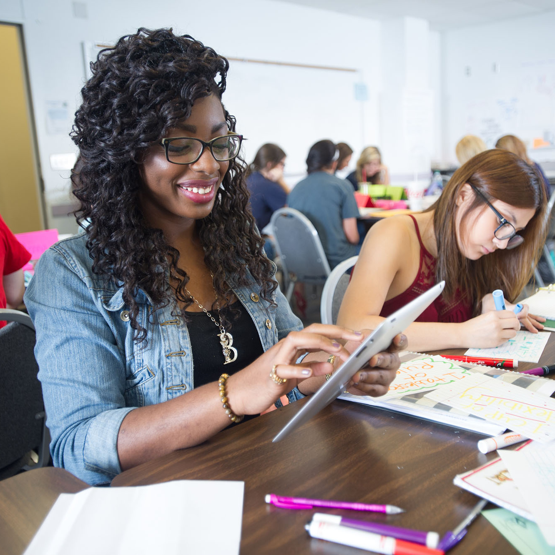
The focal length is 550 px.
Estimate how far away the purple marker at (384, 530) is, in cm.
55.6
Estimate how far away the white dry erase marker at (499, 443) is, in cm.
73.6
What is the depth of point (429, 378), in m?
0.987
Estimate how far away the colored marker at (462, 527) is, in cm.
56.2
